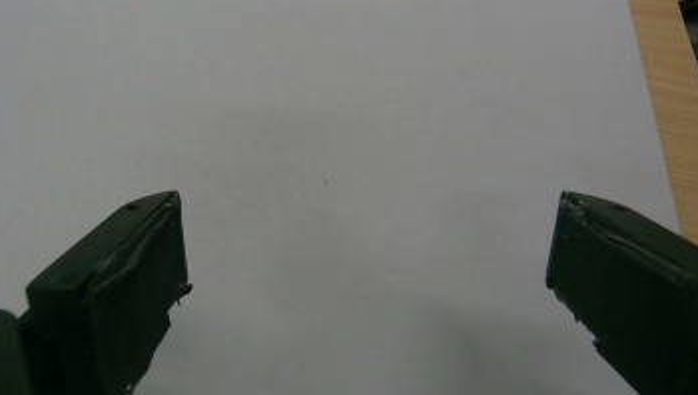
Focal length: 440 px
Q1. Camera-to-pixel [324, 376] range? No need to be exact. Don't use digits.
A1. twelve centimetres

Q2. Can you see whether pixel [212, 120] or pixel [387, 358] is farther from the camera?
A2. pixel [212, 120]

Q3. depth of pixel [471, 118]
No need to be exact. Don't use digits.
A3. seventeen centimetres

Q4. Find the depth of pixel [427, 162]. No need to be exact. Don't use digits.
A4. sixteen centimetres

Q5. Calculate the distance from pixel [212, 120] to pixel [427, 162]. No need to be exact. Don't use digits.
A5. eight centimetres

